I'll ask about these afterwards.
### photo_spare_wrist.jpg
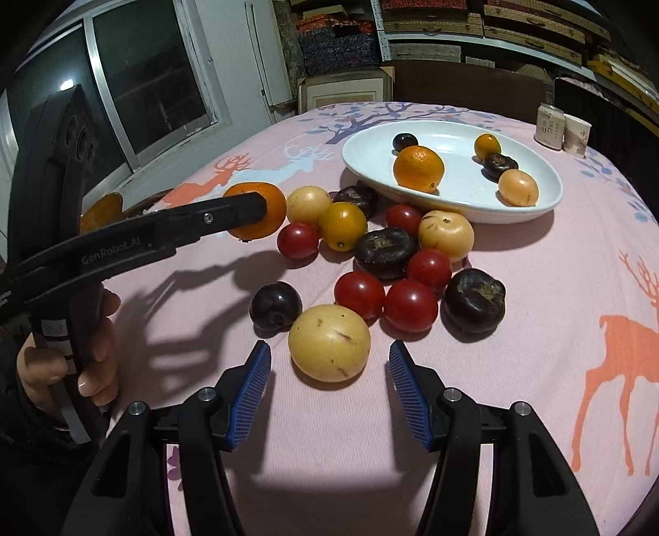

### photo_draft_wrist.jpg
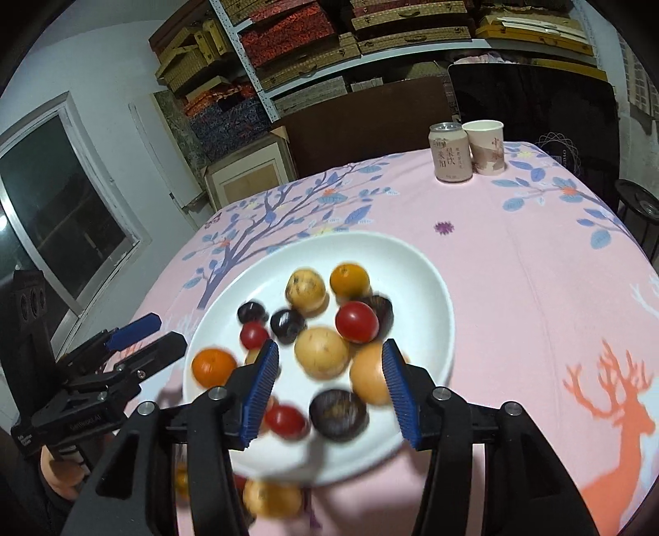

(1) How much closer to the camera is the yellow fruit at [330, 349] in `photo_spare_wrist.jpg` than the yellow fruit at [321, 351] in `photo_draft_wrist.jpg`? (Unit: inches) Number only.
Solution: 2.7
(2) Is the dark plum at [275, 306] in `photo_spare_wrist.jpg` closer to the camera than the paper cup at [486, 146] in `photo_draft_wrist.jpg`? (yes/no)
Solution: yes
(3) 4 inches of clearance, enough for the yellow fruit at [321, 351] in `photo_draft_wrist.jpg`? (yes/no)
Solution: yes
